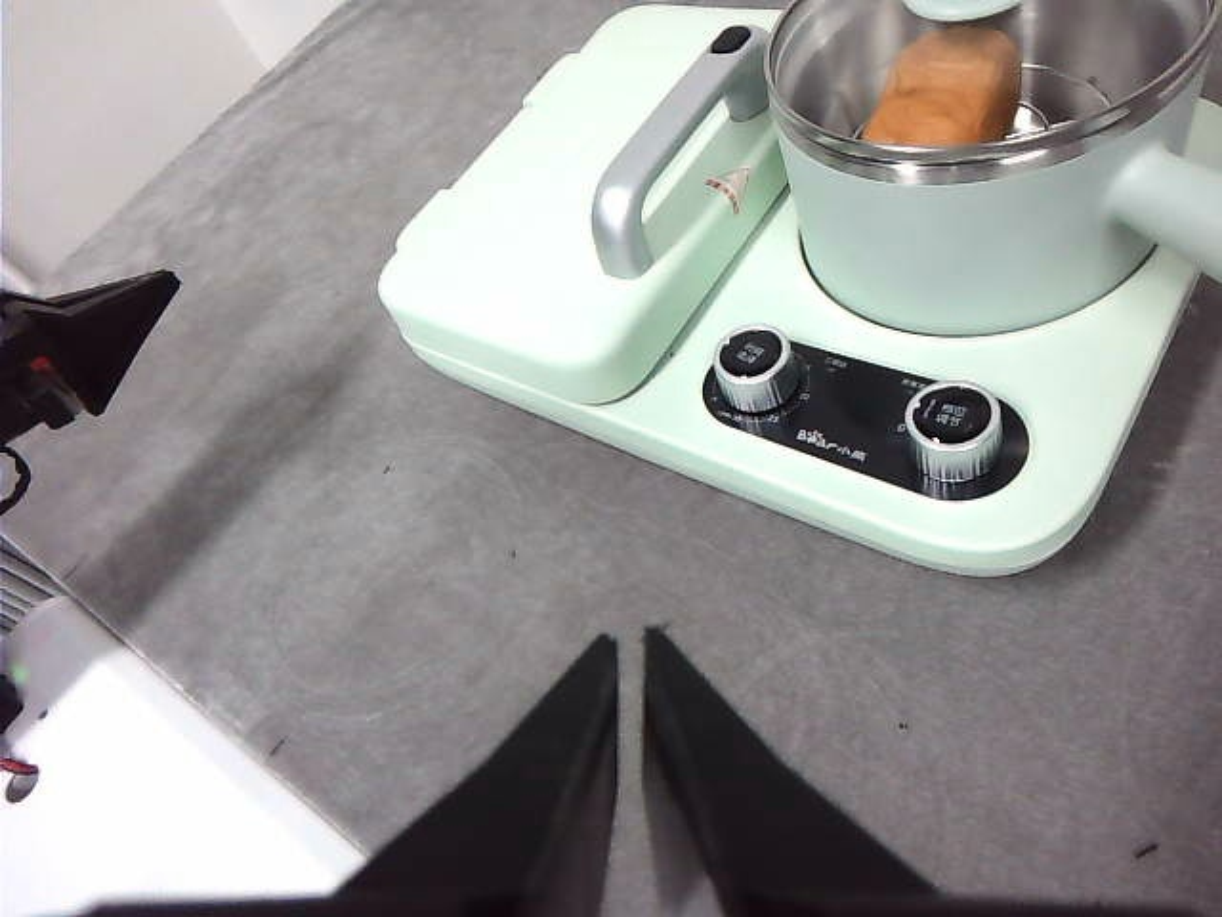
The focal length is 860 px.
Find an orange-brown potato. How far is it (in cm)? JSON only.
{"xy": [951, 85], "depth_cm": 31.9}
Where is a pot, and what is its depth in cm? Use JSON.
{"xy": [1007, 234], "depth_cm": 30.8}
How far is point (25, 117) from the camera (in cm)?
126.7
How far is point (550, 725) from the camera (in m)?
0.094
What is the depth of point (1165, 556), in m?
0.335
